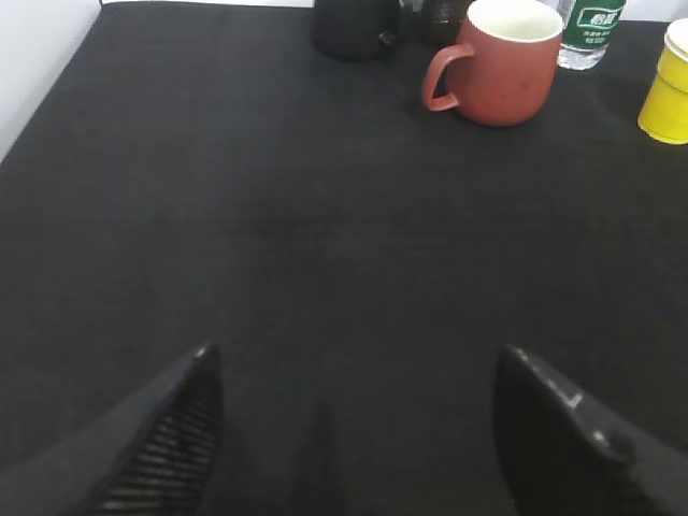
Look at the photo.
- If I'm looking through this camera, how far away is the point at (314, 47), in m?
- 0.548 metres
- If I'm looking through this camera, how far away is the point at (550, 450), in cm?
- 8.6 centimetres
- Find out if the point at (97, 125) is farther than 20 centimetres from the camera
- Yes
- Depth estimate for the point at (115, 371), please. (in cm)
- 30.3 centimetres
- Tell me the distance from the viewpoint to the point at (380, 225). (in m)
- 0.384 metres
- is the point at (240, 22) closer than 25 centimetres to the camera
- No
